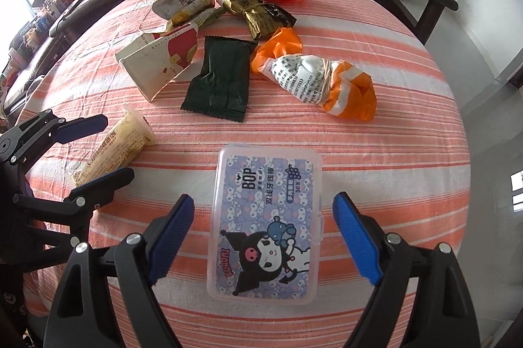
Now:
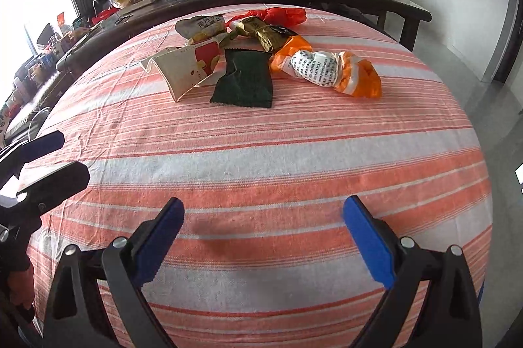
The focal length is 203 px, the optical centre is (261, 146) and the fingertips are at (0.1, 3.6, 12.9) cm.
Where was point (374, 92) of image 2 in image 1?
[364, 115]
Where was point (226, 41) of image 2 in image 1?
[211, 20]
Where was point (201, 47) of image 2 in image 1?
[176, 39]
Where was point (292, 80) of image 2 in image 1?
[273, 83]
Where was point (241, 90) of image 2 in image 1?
[214, 96]
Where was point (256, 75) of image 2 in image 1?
[232, 78]
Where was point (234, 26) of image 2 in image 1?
[221, 1]
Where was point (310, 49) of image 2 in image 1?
[299, 49]
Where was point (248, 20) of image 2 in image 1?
out of view
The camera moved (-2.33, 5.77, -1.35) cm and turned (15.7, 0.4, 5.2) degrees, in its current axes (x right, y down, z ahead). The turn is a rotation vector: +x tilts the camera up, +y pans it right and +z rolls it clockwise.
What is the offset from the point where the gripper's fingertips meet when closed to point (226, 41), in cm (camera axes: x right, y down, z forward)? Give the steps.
Same point in image 1: (211, 20)
Lens distortion: too large to triangulate
Depth by eye ≈ 24.1 cm
Right of the camera ≈ -4.7 cm
Down from the camera ≈ -13.9 cm
Offset = (right, down, depth) - fingertips = (-4.7, -13.9, 24.1) - (0.1, 3.6, 12.9) = (-4.8, -17.5, 11.2) cm
Between the fingers? no
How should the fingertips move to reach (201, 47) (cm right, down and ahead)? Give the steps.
Same point in image 1: (176, 39)
Lens distortion: significant, but it mostly cancels in the depth
Corrected for the turn = (176, 39) rotated by (-15.7, -0.4, -5.2) degrees = (176, 109)
Shift in y = 109 - 47 = 62 px
Pixels from centre = 109 - 146 = -37 px
Depth = (focal length * move down - pixels from centre * move ahead) / shift = (203 * 5.77 - (-37) * (-1.35)) / 62 = (1171.31 - 49.95) / 62 = 1121.36 / 62 = 18.1 cm
Right of the camera ≈ -6.1 cm
Down from the camera ≈ -9.9 cm
Offset = (right, down, depth) - fingertips = (-6.1, -9.9, 18.1) - (0.1, 3.6, 12.9) = (-6.2, -13.5, 5.2) cm
Between the fingers? no
